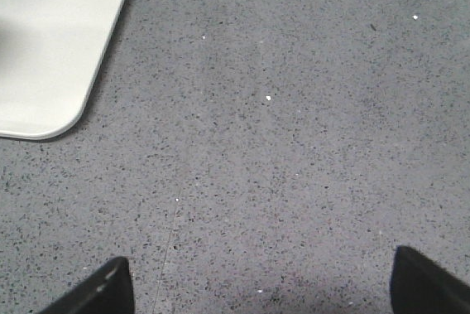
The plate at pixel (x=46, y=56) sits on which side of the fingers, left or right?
Easy: left.
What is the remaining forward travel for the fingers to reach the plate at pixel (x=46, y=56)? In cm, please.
Approximately 29.7 cm.
